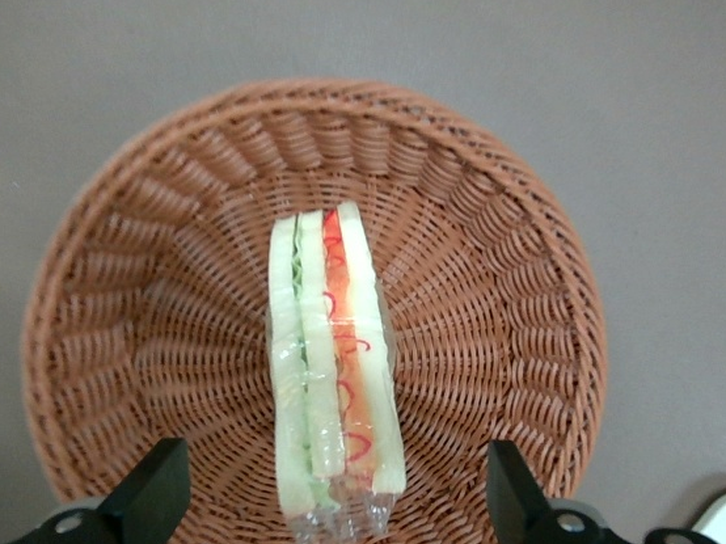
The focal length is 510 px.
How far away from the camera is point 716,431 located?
32.1 centimetres

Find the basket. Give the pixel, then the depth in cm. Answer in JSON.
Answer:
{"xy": [507, 265], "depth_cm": 28.3}

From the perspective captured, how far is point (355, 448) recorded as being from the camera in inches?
7.45

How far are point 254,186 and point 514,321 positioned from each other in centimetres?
16.8

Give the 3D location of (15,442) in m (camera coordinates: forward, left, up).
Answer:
(0.309, 0.209, -0.103)

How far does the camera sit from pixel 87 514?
110 millimetres

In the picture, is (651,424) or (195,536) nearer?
(195,536)

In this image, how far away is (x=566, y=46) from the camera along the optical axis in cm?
30.1

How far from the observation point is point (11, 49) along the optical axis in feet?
0.959

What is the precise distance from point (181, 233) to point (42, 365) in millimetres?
94

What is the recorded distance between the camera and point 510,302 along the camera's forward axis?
0.963 ft

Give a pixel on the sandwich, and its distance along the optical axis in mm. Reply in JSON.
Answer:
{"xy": [330, 376], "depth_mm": 206}

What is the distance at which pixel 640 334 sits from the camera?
1.034 ft

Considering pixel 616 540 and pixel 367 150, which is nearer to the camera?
pixel 616 540

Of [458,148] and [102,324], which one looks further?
[102,324]

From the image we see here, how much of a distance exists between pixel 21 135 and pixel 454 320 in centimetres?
26.9

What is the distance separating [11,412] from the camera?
1.008 feet

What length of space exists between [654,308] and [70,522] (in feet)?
1.061

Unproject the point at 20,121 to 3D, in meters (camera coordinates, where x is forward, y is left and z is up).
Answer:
(0.295, 0.194, 0.085)
